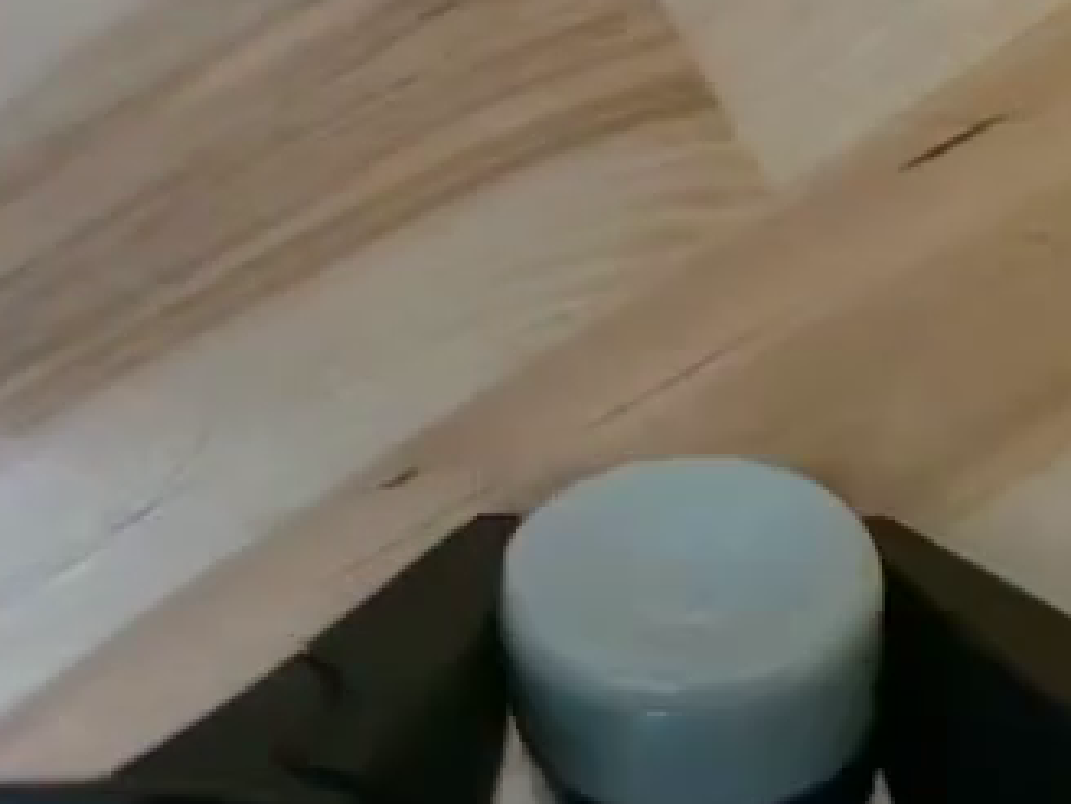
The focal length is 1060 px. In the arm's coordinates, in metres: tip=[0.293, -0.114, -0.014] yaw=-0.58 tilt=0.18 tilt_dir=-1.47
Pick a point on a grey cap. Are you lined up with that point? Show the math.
Grey cap: at (687, 632)
Spot straight below the gripper: (688, 557)
Error right in the picture: about -0.005 m
Error up in the picture: about 0.013 m (measured in the arm's xy plane; from this camera angle, the point appears below the landing spot)
Picture right, in the arm's axes = (cos(yaw), sin(yaw)) = (cos(-0.58), sin(-0.58)) = (0.836, -0.548)
Picture up, in the arm's axes = (-sin(yaw), cos(yaw)) = (0.548, 0.836)
Move = error right * picture right + error up * picture up = -0.005 * (0.836, -0.548) + 0.013 * (0.548, 0.836) = (0.003, 0.014) m
Goal = tip + move = (0.293, -0.114) + (0.003, 0.014) = (0.296, -0.100) m
Distance to move = sqrt(0.003^2 + 0.014^2) = 0.014 m
Lined up (within 0.02 m)? 0.014 < 0.02, so yes
